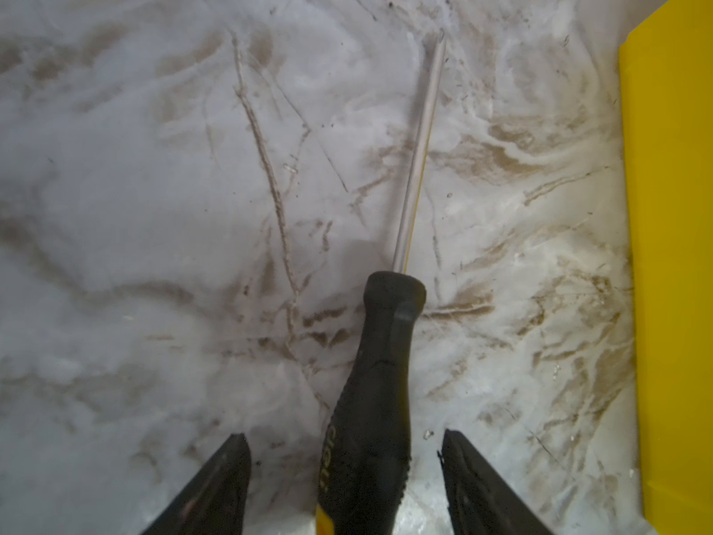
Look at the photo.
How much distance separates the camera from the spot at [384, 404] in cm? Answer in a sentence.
The camera is separated from the spot at [384, 404] by 8.7cm.
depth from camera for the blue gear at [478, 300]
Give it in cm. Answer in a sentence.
I can't spot any blue gear.
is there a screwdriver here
Yep.
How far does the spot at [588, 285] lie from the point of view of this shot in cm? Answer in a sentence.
In camera coordinates, the spot at [588, 285] has a depth of 14.1cm.
